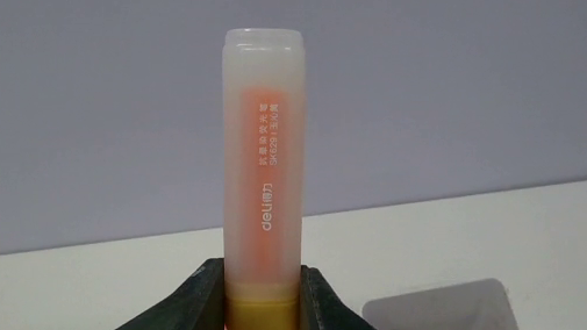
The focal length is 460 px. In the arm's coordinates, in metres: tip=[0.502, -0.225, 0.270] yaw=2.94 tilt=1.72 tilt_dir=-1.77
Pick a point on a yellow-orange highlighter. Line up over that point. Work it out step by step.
Yellow-orange highlighter: pixel (263, 58)
Spot straight below the gripper: (261, 277)
Gap right in the image ~ 0.002 m
Gap up in the image ~ 0.020 m
Image right, in the arm's axes = (cos(yaw), sin(yaw)) = (cos(2.94), sin(2.94)) = (-0.980, 0.200)
Image up, in the arm's axes = (-sin(yaw), cos(yaw)) = (-0.200, -0.980)
Move = gap right * image right + gap up * image up = 0.002 * (-0.980, 0.200) + 0.020 * (-0.200, -0.980) = (-0.006, -0.019) m
Target = tip + move = (0.502, -0.225) + (-0.006, -0.019) = (0.496, -0.244) m
Distance to move = sqrt((-0.006)**2 + (-0.019)**2) = 0.01992 m
Already lined up (within 0.02 m)? 0.01992 < 0.02, so yes
